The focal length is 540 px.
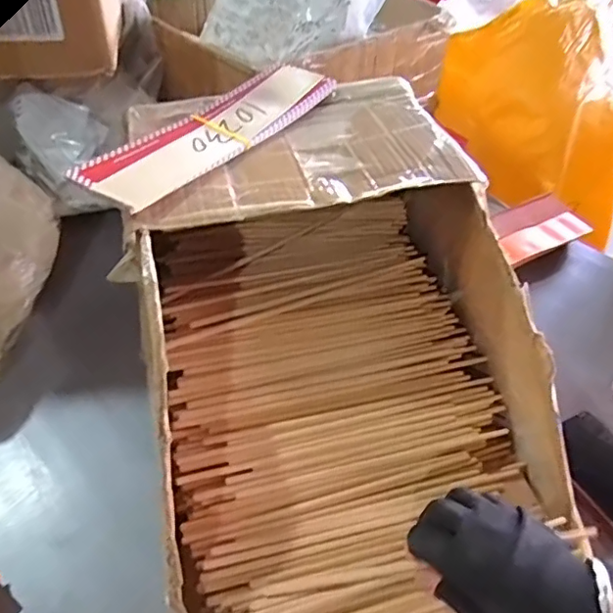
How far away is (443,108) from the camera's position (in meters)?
0.97

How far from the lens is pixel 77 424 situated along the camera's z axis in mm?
531

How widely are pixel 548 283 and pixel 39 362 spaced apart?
23.97 inches

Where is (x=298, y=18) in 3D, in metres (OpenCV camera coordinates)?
(-0.011, -0.388, 0.733)

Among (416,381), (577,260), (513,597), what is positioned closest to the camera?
(513,597)

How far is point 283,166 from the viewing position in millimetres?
466

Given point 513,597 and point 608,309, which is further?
point 608,309

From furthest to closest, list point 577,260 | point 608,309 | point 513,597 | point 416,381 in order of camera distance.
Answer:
point 577,260, point 608,309, point 416,381, point 513,597

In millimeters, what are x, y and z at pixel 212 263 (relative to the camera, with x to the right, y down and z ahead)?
(-91, -41, 526)

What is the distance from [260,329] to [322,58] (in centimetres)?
38.4

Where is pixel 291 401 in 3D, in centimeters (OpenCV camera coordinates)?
(-1.3, 7.9, 45.1)

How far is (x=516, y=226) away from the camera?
2.493ft

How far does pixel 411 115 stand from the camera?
1.687 feet

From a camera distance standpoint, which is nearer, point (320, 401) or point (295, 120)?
point (320, 401)

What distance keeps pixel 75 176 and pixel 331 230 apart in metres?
0.26

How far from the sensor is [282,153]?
0.48 m

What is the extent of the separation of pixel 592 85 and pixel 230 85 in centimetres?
64.3

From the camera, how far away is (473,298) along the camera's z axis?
507 mm

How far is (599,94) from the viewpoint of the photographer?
95.0cm

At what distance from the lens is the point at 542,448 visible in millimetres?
463

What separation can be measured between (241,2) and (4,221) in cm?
45.6

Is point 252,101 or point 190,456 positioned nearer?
point 190,456

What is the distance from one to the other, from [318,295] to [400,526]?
20.5 cm
